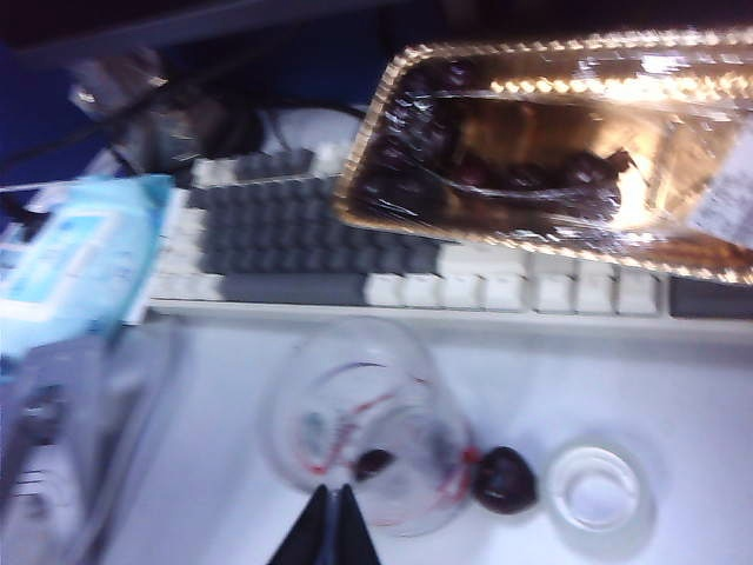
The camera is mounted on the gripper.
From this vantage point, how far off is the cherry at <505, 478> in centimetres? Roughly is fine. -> Roughly 25 cm
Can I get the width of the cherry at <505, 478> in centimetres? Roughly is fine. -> Roughly 3 cm
